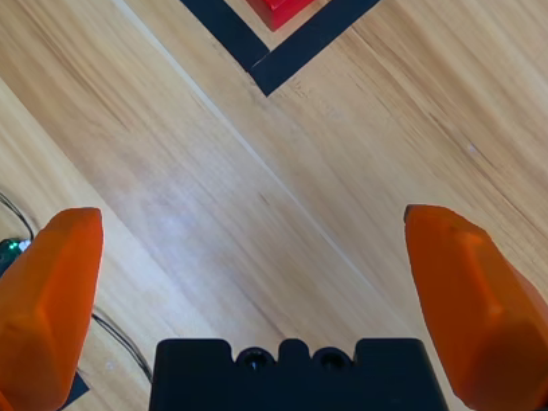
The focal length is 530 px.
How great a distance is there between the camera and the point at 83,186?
0.32m

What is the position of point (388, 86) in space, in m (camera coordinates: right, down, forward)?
(0.070, -0.073, 0.327)

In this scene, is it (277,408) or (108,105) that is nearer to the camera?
(277,408)

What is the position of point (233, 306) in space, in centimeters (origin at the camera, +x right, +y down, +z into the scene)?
(-2.6, 6.3, 32.6)

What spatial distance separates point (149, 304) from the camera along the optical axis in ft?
1.07

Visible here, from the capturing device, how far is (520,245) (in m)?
0.33

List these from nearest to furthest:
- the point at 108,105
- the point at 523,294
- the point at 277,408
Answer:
1. the point at 277,408
2. the point at 523,294
3. the point at 108,105

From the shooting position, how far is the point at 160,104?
12.78 inches

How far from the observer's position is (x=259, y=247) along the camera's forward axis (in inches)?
12.85

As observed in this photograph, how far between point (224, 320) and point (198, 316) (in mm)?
17

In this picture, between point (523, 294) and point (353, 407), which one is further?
point (523, 294)

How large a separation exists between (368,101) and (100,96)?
16.8 centimetres

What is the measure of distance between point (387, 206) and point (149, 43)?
0.18 meters

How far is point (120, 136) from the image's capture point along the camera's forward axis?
0.32 meters

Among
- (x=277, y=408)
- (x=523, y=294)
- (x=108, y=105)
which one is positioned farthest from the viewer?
(x=108, y=105)

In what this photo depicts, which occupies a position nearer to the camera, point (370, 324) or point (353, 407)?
point (353, 407)

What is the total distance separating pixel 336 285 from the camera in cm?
32.7

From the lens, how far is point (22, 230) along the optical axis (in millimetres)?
323

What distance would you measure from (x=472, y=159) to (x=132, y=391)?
25.4 centimetres

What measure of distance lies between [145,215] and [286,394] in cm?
26.5

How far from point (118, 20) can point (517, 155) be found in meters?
0.26

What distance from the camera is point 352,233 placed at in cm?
32.7

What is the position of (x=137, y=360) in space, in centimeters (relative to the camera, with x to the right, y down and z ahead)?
(-8.5, 9.7, 32.5)
